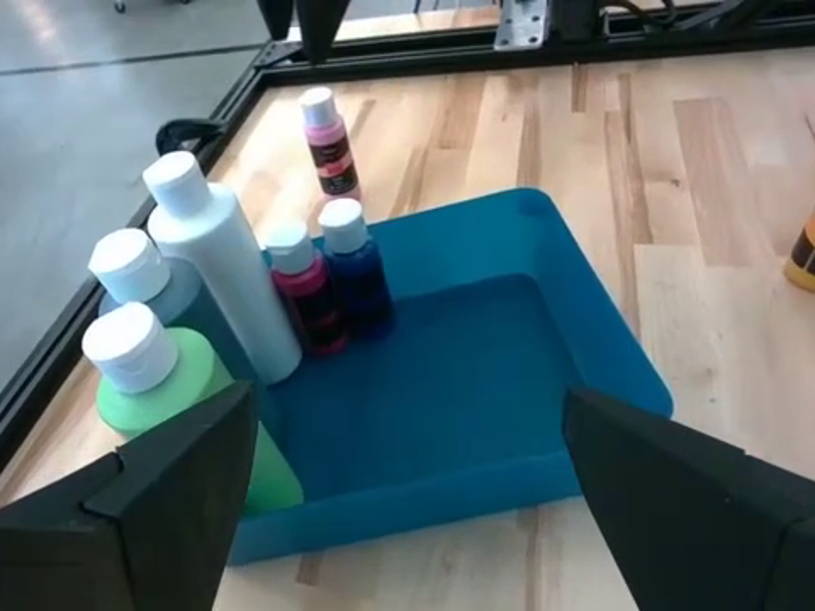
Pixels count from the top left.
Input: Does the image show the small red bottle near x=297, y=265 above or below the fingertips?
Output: above
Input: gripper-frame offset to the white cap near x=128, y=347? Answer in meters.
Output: 0.09 meters to the left, 0.02 meters down and 0.08 meters forward
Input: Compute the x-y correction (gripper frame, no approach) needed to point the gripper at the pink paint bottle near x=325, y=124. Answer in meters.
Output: 0.04 meters to the left and 0.05 meters up
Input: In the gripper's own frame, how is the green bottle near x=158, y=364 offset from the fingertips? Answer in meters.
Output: 0.09 meters to the left, 0.03 meters down and 0.09 meters forward
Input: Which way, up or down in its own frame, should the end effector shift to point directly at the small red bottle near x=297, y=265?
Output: down
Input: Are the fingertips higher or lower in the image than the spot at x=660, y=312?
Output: lower
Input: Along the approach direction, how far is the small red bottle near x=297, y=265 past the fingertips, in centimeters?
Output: about 22 centimeters
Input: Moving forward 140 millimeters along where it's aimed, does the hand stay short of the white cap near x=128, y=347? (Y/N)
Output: N
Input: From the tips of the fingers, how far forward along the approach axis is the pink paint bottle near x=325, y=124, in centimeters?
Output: about 37 centimeters
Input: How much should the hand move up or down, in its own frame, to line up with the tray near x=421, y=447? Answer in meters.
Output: 0.13 meters down
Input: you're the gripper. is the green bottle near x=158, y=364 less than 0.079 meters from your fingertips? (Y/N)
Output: N
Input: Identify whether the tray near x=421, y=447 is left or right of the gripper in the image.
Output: right
